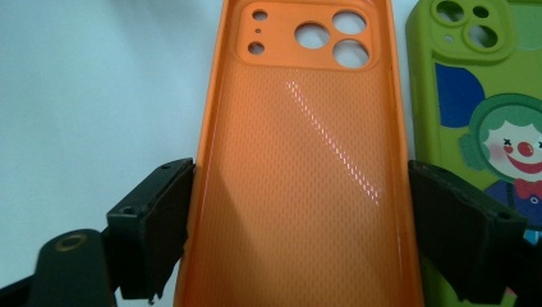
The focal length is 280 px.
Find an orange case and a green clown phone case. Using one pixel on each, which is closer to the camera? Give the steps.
Orange case: pixel (302, 241), depth ≈ 8.5 cm
Green clown phone case: pixel (474, 37), depth ≈ 12.2 cm
Compare the depths: 8.5 < 12.2
Closer to the camera: orange case
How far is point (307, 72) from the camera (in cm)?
10.8
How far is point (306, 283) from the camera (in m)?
0.081
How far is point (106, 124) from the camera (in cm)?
12.5
